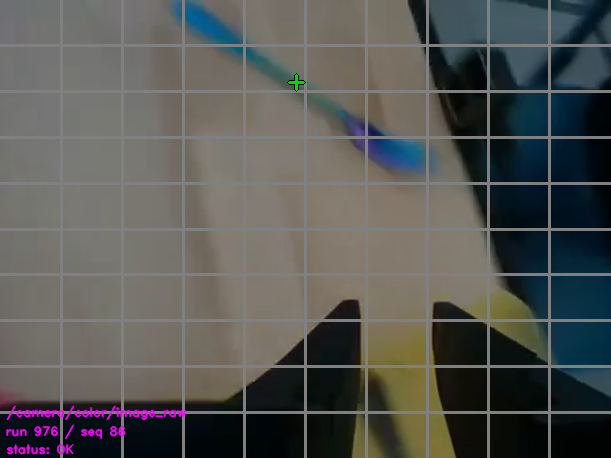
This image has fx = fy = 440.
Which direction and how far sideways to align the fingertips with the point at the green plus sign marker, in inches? 2.4 inches to the left
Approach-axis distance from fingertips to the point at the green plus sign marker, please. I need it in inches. About 9.1 inches
